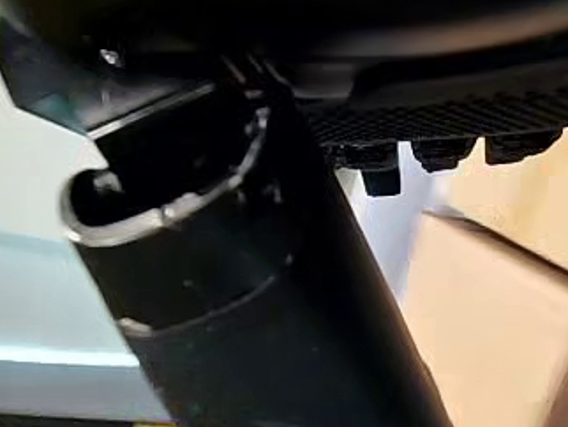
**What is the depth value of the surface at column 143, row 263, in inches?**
2.6

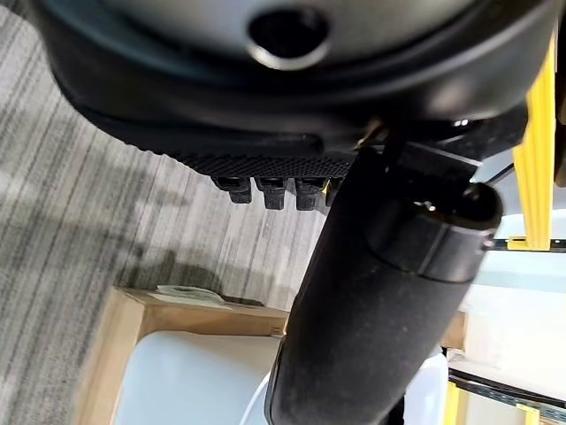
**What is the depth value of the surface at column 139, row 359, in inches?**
14.5

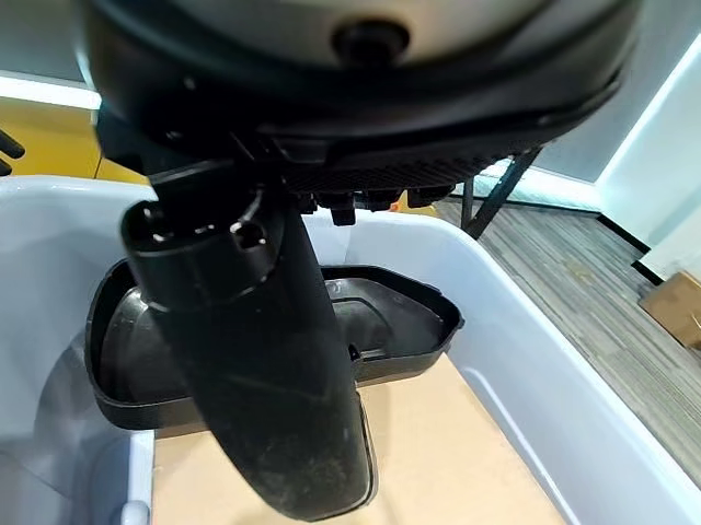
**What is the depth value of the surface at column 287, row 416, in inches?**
3.3

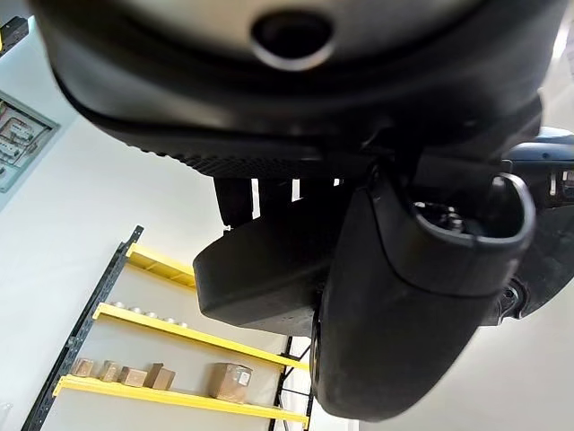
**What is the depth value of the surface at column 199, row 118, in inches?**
2.3

